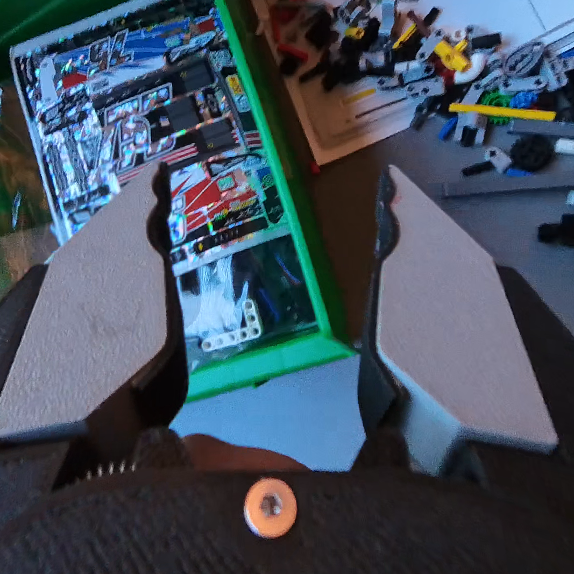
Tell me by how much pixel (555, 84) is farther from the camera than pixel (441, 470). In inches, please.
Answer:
~6.0 inches
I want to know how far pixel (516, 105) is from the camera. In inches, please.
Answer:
~9.3 inches
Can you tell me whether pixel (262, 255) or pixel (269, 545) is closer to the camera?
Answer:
pixel (269, 545)
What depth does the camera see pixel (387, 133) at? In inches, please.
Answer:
~10.7 inches
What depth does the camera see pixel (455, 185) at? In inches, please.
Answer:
~10.0 inches
